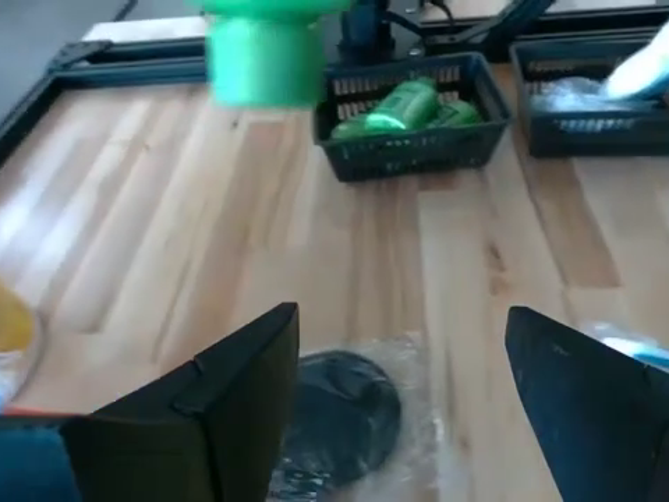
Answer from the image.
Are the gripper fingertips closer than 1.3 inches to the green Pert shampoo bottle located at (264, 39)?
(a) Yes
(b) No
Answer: (b)
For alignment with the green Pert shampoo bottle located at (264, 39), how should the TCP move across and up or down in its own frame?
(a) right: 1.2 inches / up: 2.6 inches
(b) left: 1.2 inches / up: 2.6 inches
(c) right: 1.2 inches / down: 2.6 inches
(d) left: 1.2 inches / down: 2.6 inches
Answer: (b)
